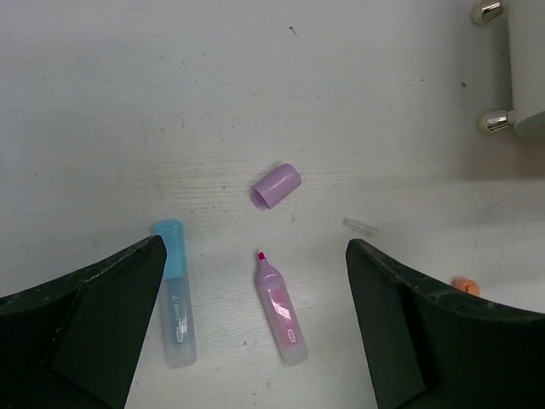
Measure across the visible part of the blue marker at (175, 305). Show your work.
Physical size ≈ 12.3 cm
Edge pixels: (166, 219), (182, 366)
Size in the image = √((182 - 166)² + (366 - 219)²) = 148 px
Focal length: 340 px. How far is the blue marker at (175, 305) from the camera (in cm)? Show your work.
Distance = focal length × physical size / size in the image = 340 × 12.3 / 148 = 28.3 cm
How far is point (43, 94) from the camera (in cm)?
25.7
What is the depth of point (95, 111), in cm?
26.7
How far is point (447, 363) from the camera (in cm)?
6.8
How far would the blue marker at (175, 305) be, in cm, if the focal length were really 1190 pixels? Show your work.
Distance = focal length × physical size / size in the image = 1190 × 12.3 / 148 = 98.9 cm
